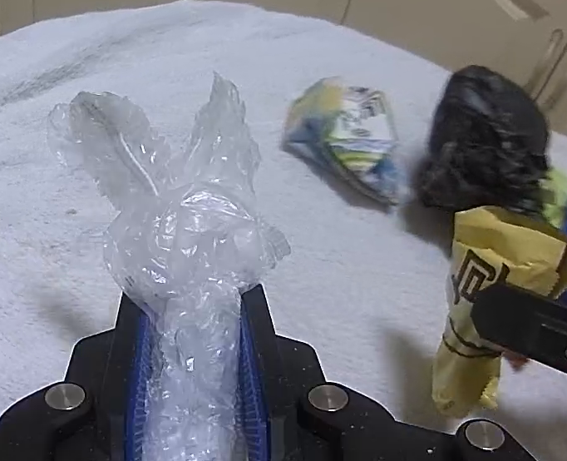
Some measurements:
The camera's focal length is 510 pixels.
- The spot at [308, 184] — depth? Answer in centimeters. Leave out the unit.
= 27.0
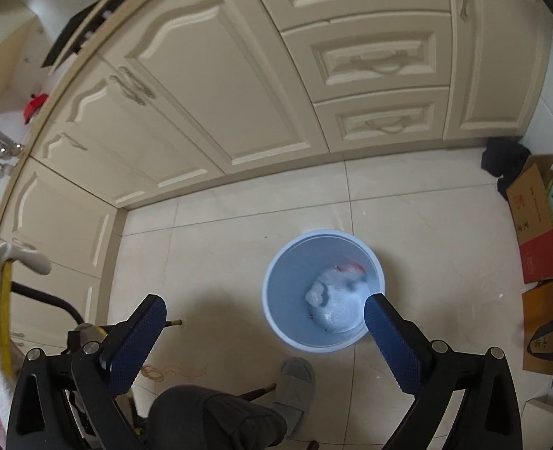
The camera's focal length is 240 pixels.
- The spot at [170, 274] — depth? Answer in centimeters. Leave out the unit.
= 95.3
